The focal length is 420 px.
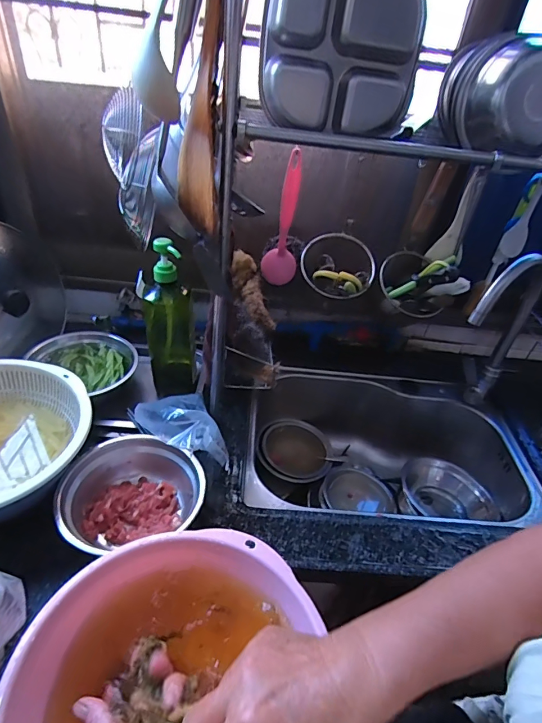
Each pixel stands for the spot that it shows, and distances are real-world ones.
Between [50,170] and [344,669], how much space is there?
2.817 feet

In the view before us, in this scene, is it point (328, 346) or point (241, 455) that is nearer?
point (241, 455)

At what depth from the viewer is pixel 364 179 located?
2.501 feet

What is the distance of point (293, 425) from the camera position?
0.948 meters

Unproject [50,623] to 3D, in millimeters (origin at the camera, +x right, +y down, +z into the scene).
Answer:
(-204, 243, 372)

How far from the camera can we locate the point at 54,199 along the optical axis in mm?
792

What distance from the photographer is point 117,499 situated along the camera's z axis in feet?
1.894

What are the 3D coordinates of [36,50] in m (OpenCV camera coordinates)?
(-0.557, -0.733, 1.051)

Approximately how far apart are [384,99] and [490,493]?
699 mm

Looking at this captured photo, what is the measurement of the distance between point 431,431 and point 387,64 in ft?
2.321

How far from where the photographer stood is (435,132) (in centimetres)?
67.2

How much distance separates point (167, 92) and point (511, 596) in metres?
0.509

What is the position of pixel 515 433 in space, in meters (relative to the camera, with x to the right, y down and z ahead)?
(0.464, 0.139, 0.791)

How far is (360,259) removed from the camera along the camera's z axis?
782 millimetres

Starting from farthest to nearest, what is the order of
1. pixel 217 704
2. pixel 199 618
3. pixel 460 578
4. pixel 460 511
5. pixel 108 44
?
pixel 108 44 > pixel 460 511 > pixel 199 618 > pixel 460 578 > pixel 217 704

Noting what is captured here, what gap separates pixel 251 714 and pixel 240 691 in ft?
0.057

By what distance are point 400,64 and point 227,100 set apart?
0.231 metres

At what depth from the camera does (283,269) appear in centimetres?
78.5

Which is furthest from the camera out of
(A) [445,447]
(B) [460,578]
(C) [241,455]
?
(A) [445,447]

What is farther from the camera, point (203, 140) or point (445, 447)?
point (445, 447)

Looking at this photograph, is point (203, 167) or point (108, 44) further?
point (108, 44)

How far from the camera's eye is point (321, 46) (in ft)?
1.673

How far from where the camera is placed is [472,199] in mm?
738
